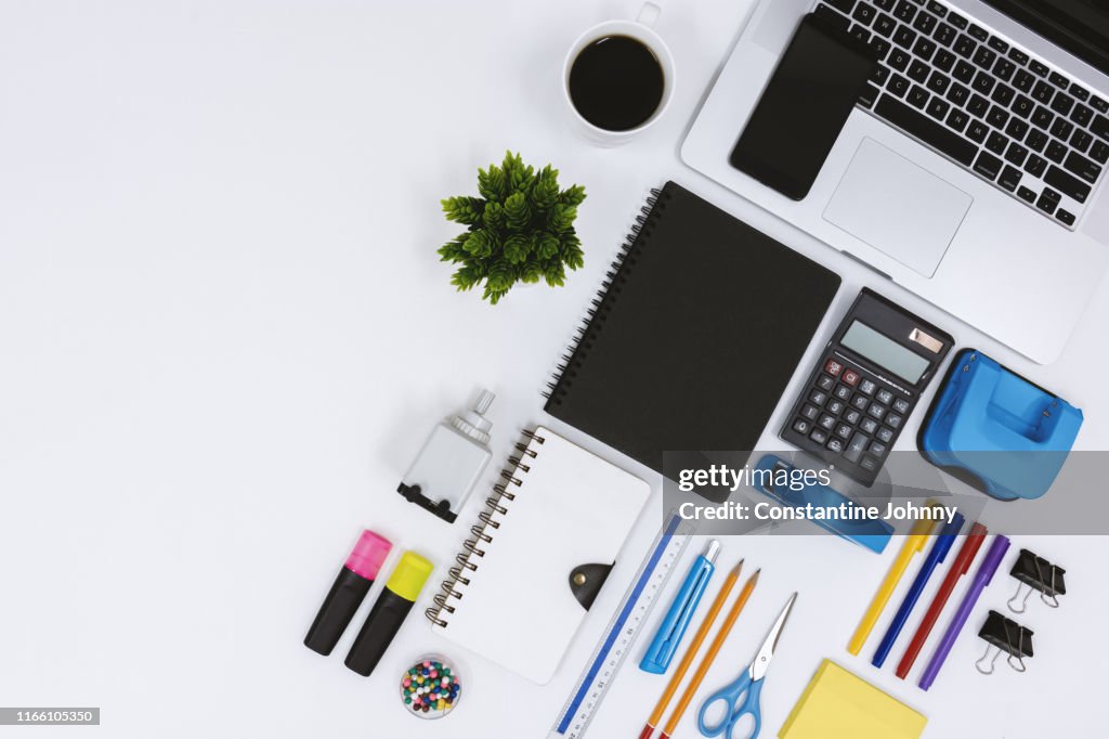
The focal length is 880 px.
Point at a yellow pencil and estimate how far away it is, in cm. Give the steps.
Position in the image: (708, 655)
Edges: (664, 737), (757, 570)
Apparent size = sqrt((757 - 664)^2 + (737 - 570)^2) = 191 px
True size ≈ 16.6 cm
Depth = focal length * true size / apparent size = 880 * 16.6 / 191 = 76.5 cm
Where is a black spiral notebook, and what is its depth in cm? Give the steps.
Position in the image: (690, 335)
Edges: (599, 440), (772, 240)
Apparent size = sqrt((772 - 599)^2 + (440 - 240)^2) = 264 px
True size ≈ 21.9 cm
Depth = focal length * true size / apparent size = 880 * 21.9 / 264 = 73.0 cm
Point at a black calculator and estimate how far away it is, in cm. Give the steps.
Position in the image: (865, 385)
Edges: (823, 458), (908, 312)
Apparent size = sqrt((908 - 823)^2 + (458 - 312)^2) = 169 px
True size ≈ 14.4 cm
Depth = focal length * true size / apparent size = 880 * 14.4 / 169 = 75.0 cm
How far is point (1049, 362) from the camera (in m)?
0.76
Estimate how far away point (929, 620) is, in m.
0.78
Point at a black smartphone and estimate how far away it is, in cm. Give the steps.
Position in the image: (804, 106)
Edges: (765, 182), (844, 31)
Apparent size = sqrt((844 - 765)^2 + (182 - 31)^2) = 170 px
True size ≈ 13.8 cm
Depth = focal length * true size / apparent size = 880 * 13.8 / 170 = 71.4 cm
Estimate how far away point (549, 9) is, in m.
0.74
